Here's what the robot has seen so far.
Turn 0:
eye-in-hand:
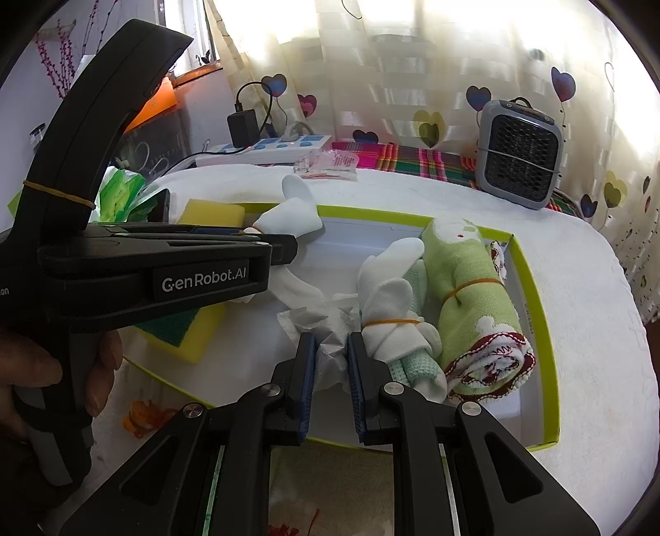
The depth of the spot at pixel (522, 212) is 0.24 metres.
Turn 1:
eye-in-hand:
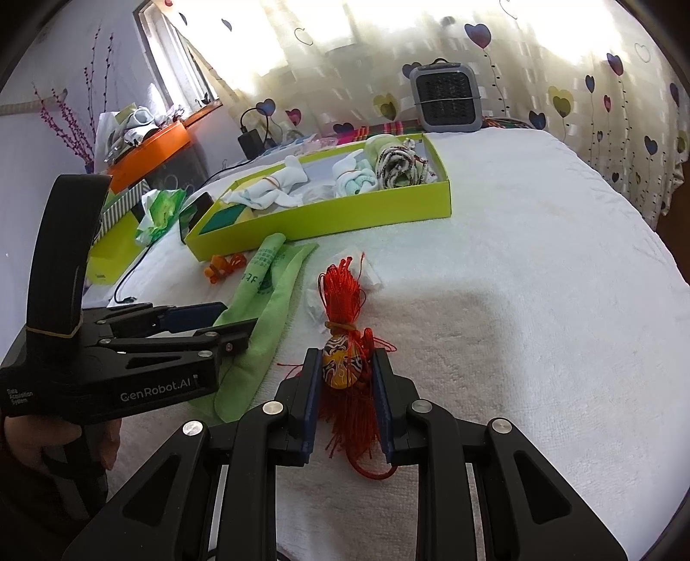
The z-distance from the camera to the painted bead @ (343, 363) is 0.11 metres.
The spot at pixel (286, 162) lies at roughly 0.32 metres from the camera.
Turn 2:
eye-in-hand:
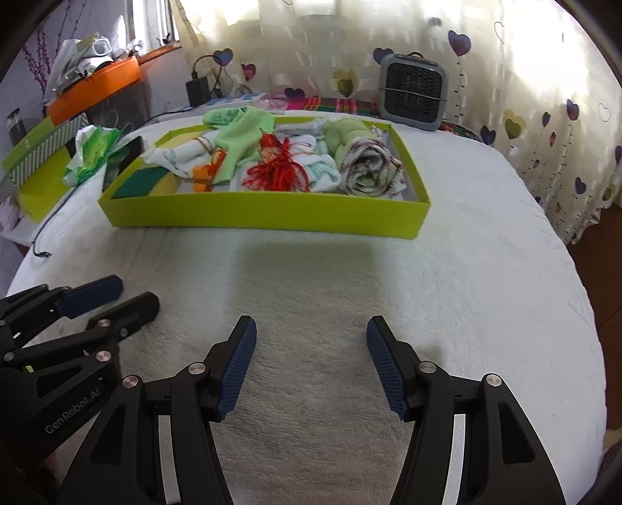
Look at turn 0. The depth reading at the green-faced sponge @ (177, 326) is 0.13 metres.
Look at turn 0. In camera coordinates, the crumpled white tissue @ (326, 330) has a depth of 0.12 metres.
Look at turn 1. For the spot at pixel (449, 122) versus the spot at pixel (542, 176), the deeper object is the spot at pixel (449, 122).
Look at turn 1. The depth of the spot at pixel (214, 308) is 0.19 metres.
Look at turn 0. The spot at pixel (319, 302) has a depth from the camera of 0.16 metres.
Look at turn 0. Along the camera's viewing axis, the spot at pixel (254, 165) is 0.35 metres out.
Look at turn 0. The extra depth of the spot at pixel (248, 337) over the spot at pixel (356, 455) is 0.05 metres.
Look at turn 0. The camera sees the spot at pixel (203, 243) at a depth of 0.08 metres.
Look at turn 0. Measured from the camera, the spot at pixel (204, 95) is 0.41 metres away.
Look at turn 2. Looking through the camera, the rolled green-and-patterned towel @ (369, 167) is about 0.16 metres away.
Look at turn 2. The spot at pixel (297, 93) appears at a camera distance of 0.45 metres.
